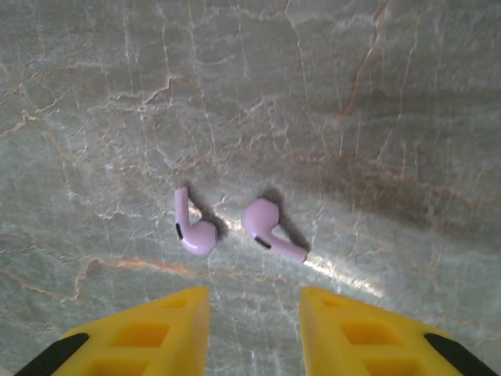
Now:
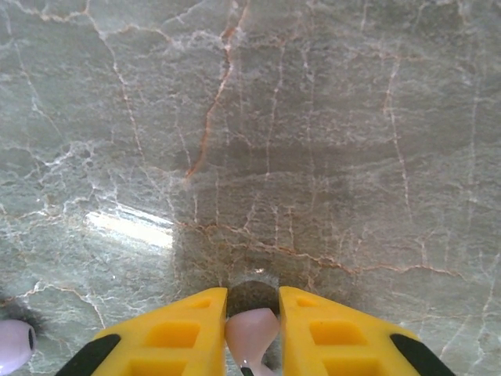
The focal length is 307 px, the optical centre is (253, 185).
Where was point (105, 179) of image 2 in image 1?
[280, 121]
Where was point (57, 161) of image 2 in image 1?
[252, 109]
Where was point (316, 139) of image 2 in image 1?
[442, 87]
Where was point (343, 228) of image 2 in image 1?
[463, 162]
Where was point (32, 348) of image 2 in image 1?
[216, 243]
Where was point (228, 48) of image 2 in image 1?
[377, 24]
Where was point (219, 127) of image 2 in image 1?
[365, 81]
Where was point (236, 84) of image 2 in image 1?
[380, 49]
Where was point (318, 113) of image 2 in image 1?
[444, 67]
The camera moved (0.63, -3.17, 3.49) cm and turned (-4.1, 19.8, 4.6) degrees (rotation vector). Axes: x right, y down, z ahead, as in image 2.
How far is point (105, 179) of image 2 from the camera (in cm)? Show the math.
In image 1: (280, 121)
Lens distortion: small
With the camera's turn undone = (280, 121) rotated by (4.1, -19.8, -4.6) degrees = (165, 97)
Disparity in y = 97 - 179 = -82 px
Pixels from centre = 97 - 185 = -88 px
Depth = (focal length * move down - pixels from centre * move ahead) / disparity = (307 * (-3.17) - (-88) * 3.49) / (-82) = (-973.19 - (-307.12)) / (-82) = -666.07 / (-82) = 8.1 cm
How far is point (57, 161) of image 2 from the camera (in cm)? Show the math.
In image 1: (252, 109)
Lens distortion: small
With the camera's turn undone = (252, 109) rotated by (4.1, -19.8, -4.6) degrees = (132, 84)
Disparity in y = 84 - 161 = -77 px
Pixels from centre = 84 - 185 = -101 px
Depth = (focal length * move down - pixels from centre * move ahead) / disparity = (307 * (-3.17) - (-101) * 3.49) / (-77) = (-973.19 - (-352.49)) / (-77) = -620.7 / (-77) = 8.1 cm
